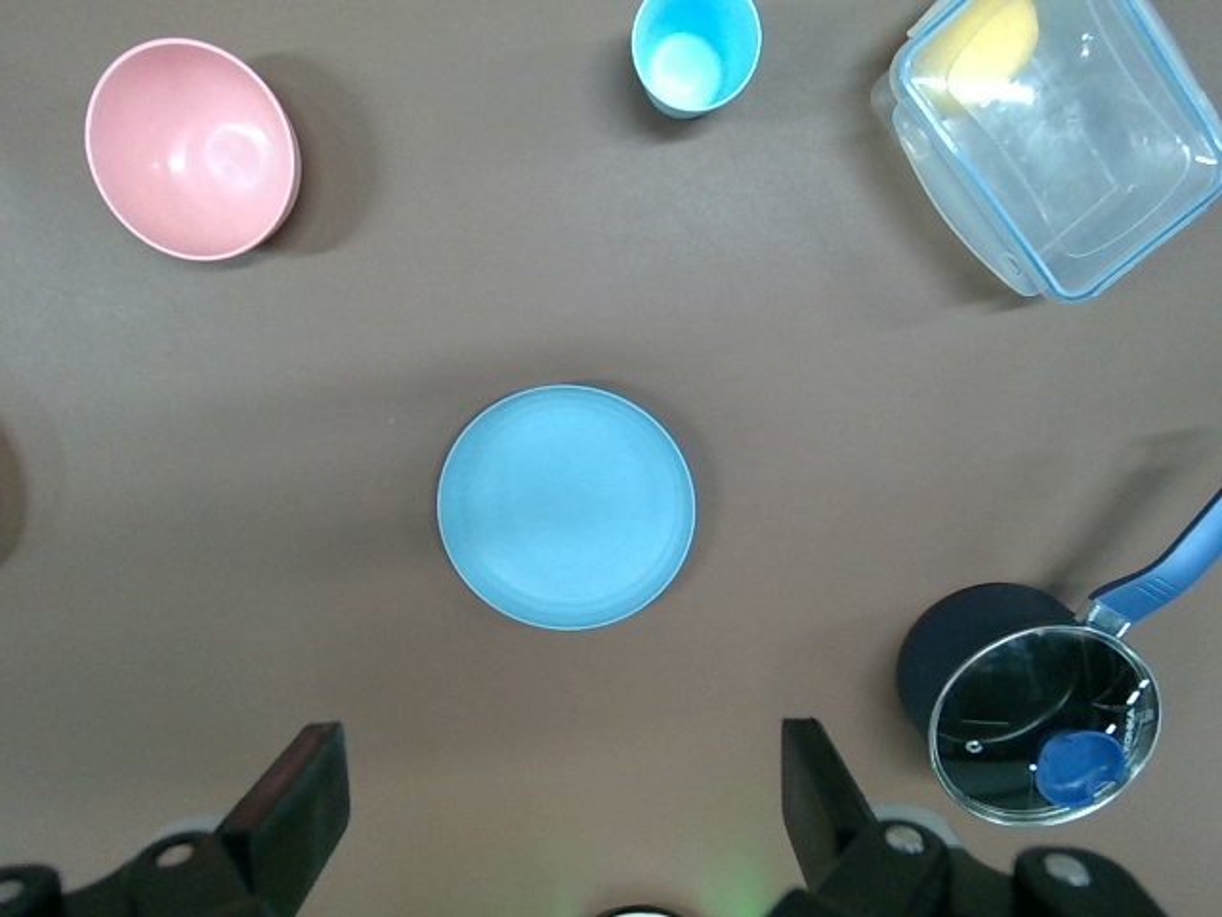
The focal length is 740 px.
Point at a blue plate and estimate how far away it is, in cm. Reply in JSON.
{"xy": [566, 507], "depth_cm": 59.3}
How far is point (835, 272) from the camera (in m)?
0.546
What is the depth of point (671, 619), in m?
0.619
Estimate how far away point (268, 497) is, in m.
0.596
